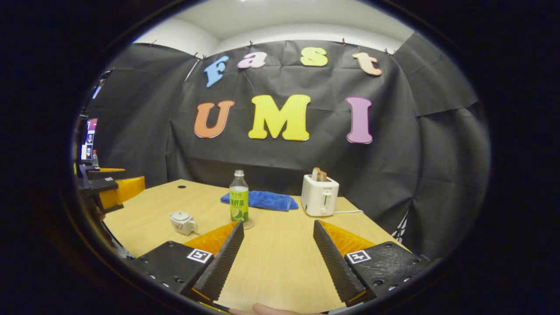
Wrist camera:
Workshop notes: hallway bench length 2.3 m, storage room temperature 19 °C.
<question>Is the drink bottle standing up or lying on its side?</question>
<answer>Standing upright</answer>
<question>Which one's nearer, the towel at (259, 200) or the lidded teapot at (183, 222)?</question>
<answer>lidded teapot</answer>
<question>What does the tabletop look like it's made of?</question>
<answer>It looks like light-coloured wood or a wood-effect laminate.</answer>
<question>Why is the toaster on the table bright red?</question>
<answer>The toaster is actually white, not red.</answer>
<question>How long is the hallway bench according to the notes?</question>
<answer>2.3 m</answer>
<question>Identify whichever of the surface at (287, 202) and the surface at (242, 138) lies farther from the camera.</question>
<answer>surface at (242, 138)</answer>
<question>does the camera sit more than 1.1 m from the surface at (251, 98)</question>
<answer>no</answer>
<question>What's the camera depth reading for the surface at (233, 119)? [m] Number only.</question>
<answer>0.848</answer>
